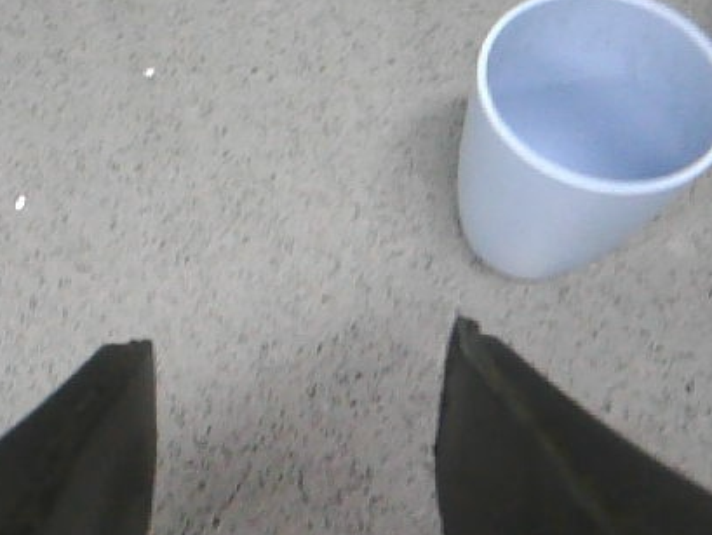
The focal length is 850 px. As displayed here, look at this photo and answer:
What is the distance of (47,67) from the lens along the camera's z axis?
382mm

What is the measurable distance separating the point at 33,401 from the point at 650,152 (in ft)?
0.803

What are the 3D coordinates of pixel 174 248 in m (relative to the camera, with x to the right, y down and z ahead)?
(-0.075, -0.008, 0.351)

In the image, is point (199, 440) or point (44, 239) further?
point (44, 239)

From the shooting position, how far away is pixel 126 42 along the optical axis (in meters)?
0.390

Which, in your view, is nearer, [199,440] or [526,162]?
[526,162]

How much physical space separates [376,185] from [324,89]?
55 millimetres

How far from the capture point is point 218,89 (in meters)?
0.383

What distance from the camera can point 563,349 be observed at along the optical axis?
34.5cm

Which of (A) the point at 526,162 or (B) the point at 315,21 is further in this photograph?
(B) the point at 315,21

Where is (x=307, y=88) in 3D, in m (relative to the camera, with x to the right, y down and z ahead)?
(-0.022, -0.082, 0.386)

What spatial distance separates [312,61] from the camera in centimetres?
39.2

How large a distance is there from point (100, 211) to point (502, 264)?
0.167 meters

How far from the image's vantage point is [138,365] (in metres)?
0.110

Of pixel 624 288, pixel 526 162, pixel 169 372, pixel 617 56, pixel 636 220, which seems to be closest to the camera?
pixel 526 162

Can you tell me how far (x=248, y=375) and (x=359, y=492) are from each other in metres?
0.060

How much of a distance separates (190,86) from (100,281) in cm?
10.1

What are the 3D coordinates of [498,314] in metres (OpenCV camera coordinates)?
(0.057, 0.018, 0.349)

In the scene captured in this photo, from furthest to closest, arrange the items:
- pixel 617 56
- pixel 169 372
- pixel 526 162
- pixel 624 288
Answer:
pixel 624 288 > pixel 169 372 > pixel 617 56 > pixel 526 162

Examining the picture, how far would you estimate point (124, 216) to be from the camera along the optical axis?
355 millimetres

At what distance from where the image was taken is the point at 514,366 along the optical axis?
4.27 inches

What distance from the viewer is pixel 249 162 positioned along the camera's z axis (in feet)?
1.211

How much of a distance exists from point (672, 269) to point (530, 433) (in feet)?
0.958
